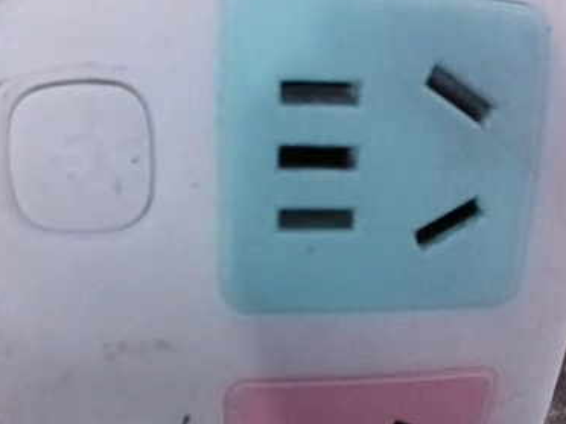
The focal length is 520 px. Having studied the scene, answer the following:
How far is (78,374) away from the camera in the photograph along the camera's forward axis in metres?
0.054

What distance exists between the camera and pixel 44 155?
0.153 feet

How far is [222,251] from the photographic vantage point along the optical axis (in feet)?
0.166

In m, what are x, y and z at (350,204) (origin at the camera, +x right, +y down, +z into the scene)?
(0.006, -0.001, 0.050)

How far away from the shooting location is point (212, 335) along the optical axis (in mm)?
53

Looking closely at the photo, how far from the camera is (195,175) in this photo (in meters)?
0.048

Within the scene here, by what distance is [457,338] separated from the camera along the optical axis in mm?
55

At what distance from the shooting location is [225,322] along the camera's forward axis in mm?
53

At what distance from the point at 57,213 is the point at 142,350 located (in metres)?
0.017

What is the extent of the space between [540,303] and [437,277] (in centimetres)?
1.5

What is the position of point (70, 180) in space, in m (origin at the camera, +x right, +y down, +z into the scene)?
(-0.020, -0.003, 0.047)

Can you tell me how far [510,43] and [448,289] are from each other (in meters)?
0.026

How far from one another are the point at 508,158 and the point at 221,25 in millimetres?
31

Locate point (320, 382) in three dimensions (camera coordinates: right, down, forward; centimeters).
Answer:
(0.4, 1.9, 5.5)

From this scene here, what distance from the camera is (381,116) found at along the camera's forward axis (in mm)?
48

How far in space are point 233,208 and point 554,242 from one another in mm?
35

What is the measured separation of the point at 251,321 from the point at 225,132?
1.9 centimetres

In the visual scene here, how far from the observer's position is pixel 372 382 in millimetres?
56
